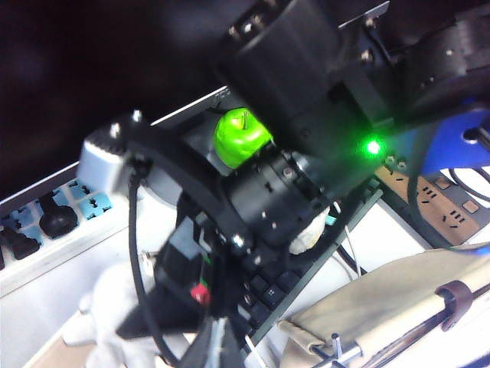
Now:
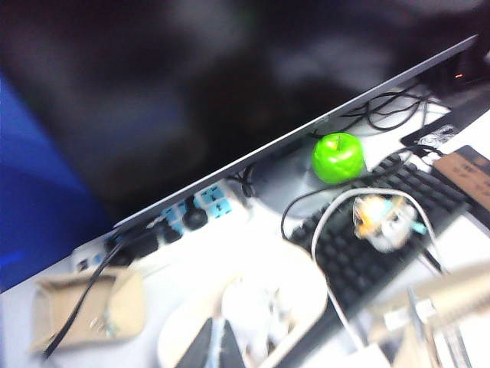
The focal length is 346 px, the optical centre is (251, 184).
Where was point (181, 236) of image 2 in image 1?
[39, 246]
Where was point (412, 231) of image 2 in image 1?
[325, 225]
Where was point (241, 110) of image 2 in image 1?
[106, 76]
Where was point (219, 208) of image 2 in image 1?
[94, 205]
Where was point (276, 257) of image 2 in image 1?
hidden
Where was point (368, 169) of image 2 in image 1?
hidden
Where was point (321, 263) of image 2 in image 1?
hidden
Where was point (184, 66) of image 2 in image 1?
out of view
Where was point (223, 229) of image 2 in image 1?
[98, 233]
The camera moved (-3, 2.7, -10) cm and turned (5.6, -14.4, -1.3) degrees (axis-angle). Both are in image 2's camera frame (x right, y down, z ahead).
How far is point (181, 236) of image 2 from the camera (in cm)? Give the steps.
Same point in image 1: (39, 246)
Lens distortion: small
Without the rotation = (39, 246) rotated by (-5.6, 14.4, 1.3) degrees = (140, 269)
Parallax in x = 140 - 181 = -41 px
Pixels from centre = 140 - 251 = -111 px
Depth = (focal length × move right - pixels from centre × move ahead) / parallax = (346 × (-3) - (-111) × (-10)) / (-41) = (-1038 - 1110) / (-41) = -2148 / (-41) = 52.4 cm
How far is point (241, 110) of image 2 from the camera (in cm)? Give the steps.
Same point in image 1: (106, 76)
Lens distortion: small
Without the rotation = (106, 76) rotated by (-5.6, 14.4, 1.3) degrees = (204, 116)
Parallax in x = 204 - 241 = -37 px
Pixels from centre = 204 - 251 = -47 px
Depth = (focal length × move right - pixels from centre × move ahead) / parallax = (346 × (-3) - (-47) × (-10)) / (-37) = (-1038 - 470) / (-37) = -1508 / (-37) = 40.8 cm
